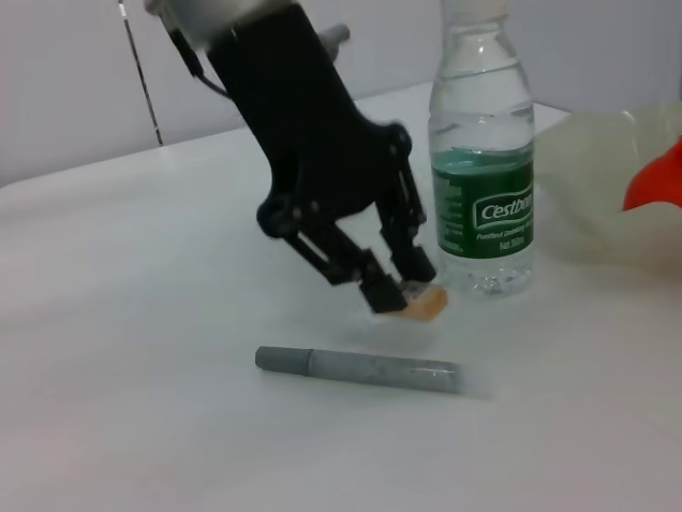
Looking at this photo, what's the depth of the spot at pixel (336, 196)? About 29.4 cm.
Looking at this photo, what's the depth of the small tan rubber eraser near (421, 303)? About 32.7 cm.
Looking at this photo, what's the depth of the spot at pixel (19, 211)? About 68.0 cm.
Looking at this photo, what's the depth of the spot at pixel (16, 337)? About 45.1 cm.
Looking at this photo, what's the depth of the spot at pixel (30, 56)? About 74.3 cm.
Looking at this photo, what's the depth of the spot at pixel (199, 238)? About 55.6 cm.
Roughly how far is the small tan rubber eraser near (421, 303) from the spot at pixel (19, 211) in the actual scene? About 51.7 cm.
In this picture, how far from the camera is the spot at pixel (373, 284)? About 31.6 cm.
